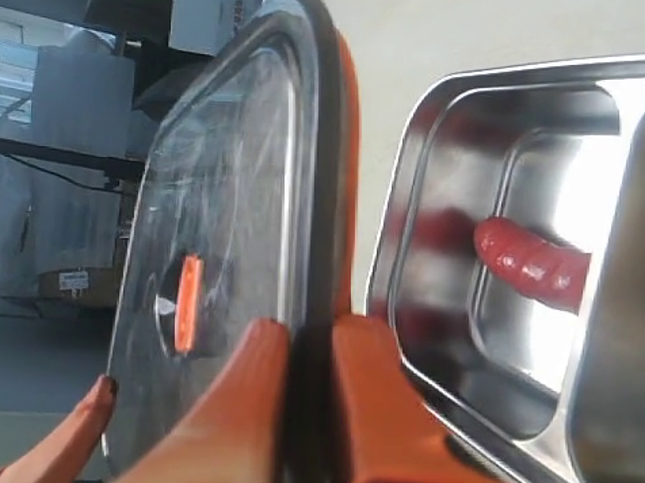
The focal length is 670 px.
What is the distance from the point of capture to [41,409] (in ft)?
4.74

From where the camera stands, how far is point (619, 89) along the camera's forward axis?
9.47 inches

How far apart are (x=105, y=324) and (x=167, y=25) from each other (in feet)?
3.08

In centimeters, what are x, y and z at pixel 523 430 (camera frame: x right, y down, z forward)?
(7.8, 7.3, 26.9)

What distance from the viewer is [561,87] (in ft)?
0.89

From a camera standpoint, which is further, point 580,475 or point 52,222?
point 52,222

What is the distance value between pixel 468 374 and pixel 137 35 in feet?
6.34

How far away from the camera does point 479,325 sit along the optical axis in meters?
0.36

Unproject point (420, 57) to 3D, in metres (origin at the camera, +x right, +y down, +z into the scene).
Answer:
(0.070, -0.132, 0.471)

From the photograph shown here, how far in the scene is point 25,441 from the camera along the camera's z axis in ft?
4.62

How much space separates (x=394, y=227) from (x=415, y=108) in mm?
63

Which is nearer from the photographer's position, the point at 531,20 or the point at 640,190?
the point at 640,190

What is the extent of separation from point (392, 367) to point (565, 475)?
0.554 ft

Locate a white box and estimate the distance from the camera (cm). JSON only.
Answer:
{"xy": [212, 7], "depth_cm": 149.2}

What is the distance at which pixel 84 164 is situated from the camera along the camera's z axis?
1.42 m

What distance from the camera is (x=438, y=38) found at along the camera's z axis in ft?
1.49

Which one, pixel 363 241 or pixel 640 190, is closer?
pixel 640 190

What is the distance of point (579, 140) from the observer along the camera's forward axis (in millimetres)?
319
